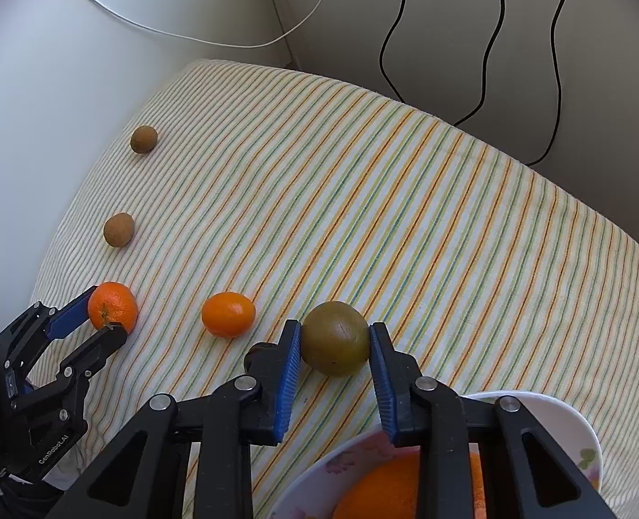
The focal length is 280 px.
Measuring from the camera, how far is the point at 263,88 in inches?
8.07

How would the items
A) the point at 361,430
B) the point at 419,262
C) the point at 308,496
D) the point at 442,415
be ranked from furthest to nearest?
the point at 419,262 > the point at 361,430 > the point at 308,496 > the point at 442,415

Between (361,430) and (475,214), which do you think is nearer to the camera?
(361,430)

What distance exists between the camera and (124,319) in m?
0.147

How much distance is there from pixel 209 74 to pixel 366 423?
0.324 metres

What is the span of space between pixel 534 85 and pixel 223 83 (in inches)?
12.39

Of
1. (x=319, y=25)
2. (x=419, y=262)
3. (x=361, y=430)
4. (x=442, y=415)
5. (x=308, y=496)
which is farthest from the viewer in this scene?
(x=319, y=25)

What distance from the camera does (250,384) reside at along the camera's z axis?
75 mm

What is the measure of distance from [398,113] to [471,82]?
158 millimetres

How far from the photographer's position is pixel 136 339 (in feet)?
0.517

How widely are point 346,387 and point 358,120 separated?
0.163 metres

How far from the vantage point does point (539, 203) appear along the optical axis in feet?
0.441

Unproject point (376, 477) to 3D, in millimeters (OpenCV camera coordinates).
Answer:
(19, 78, 77)

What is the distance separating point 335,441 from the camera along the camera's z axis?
121 mm

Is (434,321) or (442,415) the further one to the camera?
(434,321)

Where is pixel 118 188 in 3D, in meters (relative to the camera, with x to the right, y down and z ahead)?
(-0.185, -0.065, 0.207)

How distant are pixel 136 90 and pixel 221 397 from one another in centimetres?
34.1

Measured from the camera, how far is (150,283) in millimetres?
168

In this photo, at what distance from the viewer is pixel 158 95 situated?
0.245 metres

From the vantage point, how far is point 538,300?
120mm

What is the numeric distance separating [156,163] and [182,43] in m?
0.185

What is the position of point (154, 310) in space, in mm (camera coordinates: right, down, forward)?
(-108, 33, 161)

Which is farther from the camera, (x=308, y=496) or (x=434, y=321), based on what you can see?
(x=434, y=321)
